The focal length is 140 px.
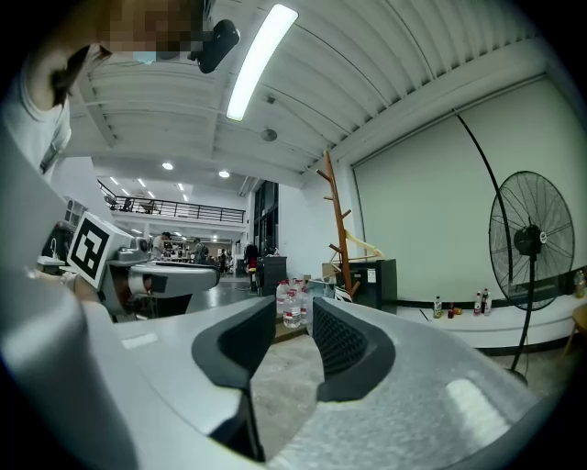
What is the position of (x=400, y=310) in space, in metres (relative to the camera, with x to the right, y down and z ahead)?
(1.262, 0.946, 1.274)

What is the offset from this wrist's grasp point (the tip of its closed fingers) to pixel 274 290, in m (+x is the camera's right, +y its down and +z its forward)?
(-0.353, 1.075, 2.388)

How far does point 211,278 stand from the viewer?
0.15 meters

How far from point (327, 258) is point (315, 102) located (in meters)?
2.17

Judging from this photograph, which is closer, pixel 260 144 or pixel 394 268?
pixel 394 268

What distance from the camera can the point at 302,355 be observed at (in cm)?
118.5

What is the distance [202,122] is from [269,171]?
1352 mm

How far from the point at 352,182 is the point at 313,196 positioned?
82.2 centimetres

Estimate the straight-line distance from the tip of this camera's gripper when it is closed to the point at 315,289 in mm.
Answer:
1670

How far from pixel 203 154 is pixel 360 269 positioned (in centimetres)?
257.4

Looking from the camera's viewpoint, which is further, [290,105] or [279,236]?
[279,236]

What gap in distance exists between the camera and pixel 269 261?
8.306 ft

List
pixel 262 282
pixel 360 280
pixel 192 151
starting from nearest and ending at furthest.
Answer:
1. pixel 360 280
2. pixel 192 151
3. pixel 262 282

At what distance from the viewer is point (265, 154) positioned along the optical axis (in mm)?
2184

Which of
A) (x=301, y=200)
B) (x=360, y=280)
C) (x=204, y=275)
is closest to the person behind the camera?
(x=204, y=275)

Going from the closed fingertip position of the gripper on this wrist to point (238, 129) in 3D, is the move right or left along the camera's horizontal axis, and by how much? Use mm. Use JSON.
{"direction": "left", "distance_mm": 760}

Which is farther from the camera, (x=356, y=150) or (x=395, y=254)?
(x=356, y=150)

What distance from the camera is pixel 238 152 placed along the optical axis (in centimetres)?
207.4

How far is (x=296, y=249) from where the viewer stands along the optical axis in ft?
9.58

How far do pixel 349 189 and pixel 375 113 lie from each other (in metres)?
1.12

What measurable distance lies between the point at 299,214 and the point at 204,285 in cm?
284.1

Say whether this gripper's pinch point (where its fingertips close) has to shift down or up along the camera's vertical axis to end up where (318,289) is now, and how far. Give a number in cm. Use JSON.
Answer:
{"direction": "down", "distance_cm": 64.8}

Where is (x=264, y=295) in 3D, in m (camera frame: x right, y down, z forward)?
(-0.538, 1.187, 2.405)

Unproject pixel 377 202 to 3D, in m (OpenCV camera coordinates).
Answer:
(1.132, -0.386, 1.699)

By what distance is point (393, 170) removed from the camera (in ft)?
4.87

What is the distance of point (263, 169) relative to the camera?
93.50 inches

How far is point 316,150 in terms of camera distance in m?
2.13
